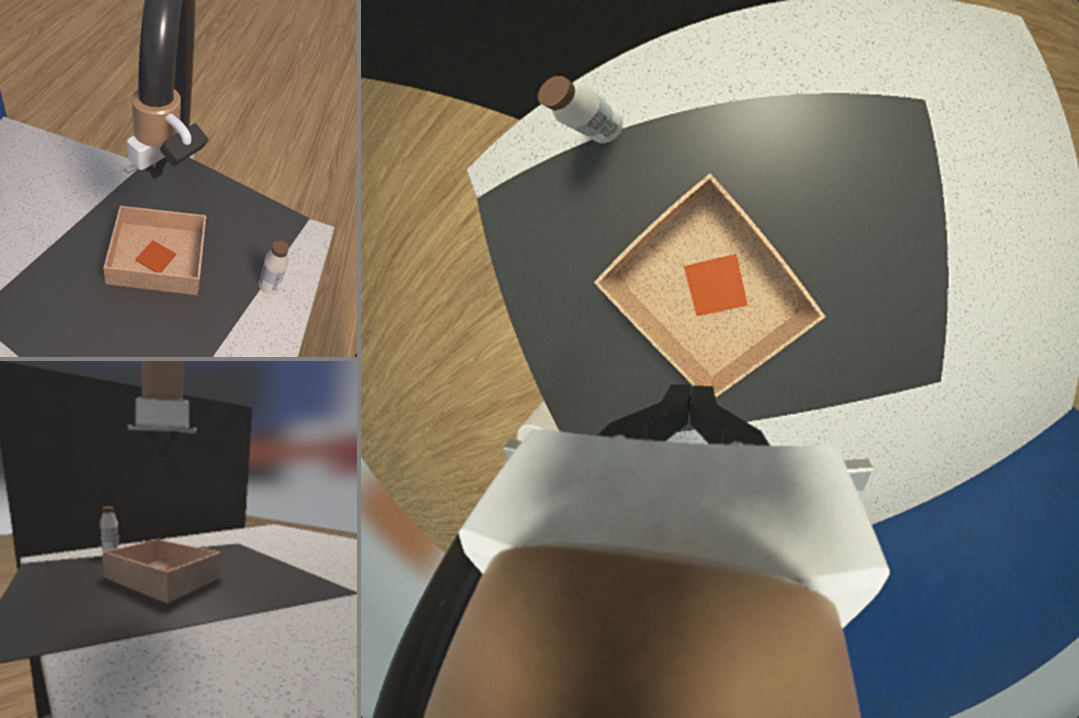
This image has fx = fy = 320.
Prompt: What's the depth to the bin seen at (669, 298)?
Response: 36.8 cm

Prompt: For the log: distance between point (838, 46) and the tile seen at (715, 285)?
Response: 35.3 cm

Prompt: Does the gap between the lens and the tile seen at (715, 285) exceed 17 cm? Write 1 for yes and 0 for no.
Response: 1

